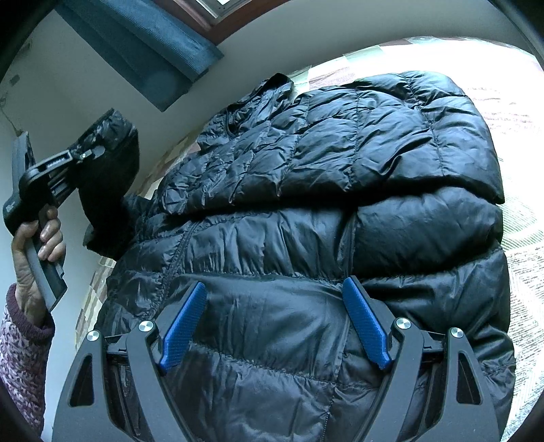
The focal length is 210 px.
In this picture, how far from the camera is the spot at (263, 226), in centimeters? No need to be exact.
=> It's about 16 cm away.
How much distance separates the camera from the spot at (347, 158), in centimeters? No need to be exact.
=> Roughly 14 cm.
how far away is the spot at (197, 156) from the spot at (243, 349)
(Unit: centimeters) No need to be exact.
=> They're about 38 cm apart.
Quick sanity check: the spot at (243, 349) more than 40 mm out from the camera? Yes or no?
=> yes
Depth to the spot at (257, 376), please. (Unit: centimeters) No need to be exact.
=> About 9 cm from the camera.
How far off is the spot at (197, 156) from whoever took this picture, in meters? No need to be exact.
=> Looks like 0.39 m.
